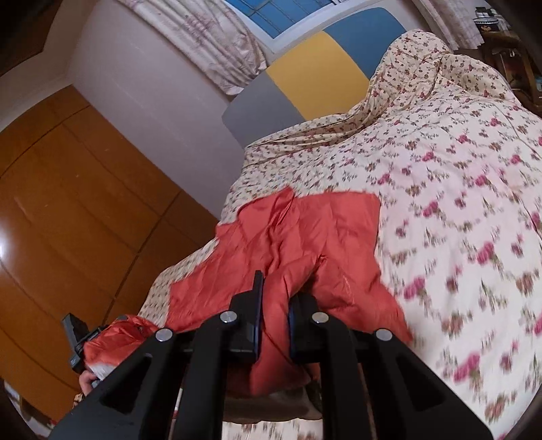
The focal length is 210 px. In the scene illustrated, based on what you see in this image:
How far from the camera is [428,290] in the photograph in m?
0.177

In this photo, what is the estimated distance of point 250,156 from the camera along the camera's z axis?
1091mm

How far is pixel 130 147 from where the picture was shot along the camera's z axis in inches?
59.96

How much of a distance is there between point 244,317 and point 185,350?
29 millimetres

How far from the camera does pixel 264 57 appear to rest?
0.902 metres

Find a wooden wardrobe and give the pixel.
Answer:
(67, 203)

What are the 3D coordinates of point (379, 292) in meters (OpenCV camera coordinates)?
(0.122, 0.073, 0.202)

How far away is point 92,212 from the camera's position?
43.57 inches

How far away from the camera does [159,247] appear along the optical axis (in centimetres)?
147.9

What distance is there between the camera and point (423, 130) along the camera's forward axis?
0.317 m

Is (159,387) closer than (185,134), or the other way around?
(159,387)

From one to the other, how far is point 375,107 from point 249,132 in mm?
664

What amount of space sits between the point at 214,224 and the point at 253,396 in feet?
6.683

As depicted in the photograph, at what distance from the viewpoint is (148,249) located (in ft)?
4.593

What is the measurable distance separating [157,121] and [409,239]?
5.960 ft

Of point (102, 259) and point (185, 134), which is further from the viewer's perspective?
point (185, 134)

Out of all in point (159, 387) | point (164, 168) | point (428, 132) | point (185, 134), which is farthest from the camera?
point (164, 168)

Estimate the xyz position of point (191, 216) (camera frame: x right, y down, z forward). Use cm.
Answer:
(-73.7, -9.8, 183.7)
